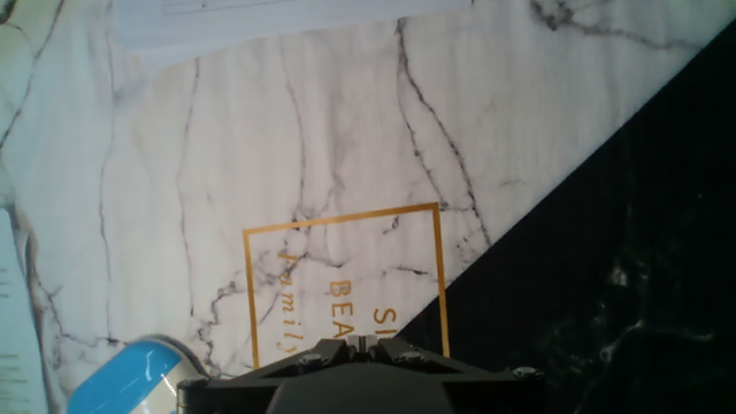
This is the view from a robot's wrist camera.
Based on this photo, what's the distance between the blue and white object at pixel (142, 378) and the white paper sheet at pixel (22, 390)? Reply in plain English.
Going straight from the blue and white object at pixel (142, 378) to the white paper sheet at pixel (22, 390) covers 17.8 cm.
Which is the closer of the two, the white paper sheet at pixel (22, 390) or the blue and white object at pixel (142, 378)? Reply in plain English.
Measured from the camera, the closer of the white paper sheet at pixel (22, 390) and the blue and white object at pixel (142, 378) is the blue and white object.
